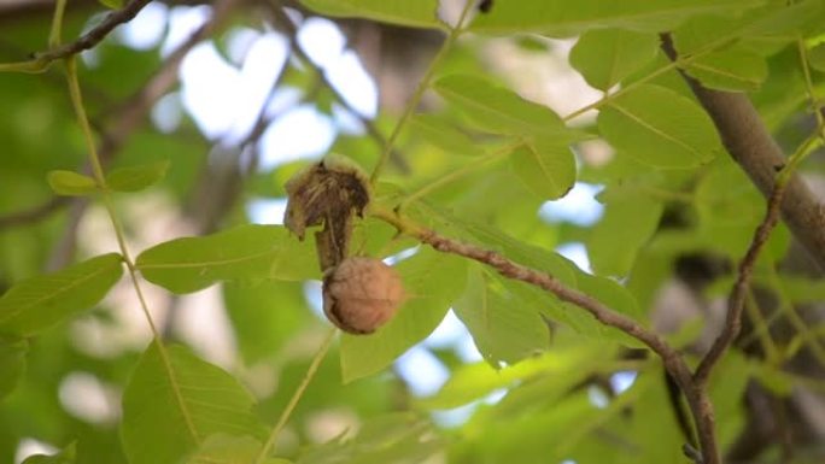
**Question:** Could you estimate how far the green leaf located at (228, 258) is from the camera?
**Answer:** 1012 mm.

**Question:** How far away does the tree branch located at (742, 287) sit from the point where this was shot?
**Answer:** 1003 mm.

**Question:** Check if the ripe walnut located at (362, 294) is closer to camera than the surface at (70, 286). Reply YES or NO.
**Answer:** YES.

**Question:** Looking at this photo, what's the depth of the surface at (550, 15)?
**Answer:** 942 mm.

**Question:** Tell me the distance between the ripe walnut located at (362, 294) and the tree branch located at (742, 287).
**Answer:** 207 mm.

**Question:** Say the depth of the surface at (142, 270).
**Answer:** 1039 mm.

